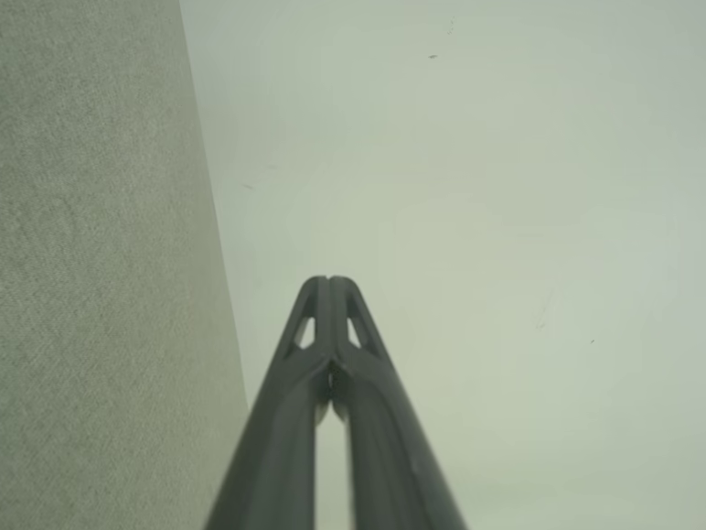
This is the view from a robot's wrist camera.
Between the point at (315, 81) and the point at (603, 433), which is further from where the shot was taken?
The point at (603, 433).
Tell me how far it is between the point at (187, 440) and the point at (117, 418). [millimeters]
130 mm.
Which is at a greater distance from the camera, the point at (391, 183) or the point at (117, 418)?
The point at (391, 183).
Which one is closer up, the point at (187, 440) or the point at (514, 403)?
The point at (187, 440).
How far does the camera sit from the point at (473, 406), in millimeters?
740 mm.
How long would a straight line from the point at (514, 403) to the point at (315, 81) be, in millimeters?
575 mm.
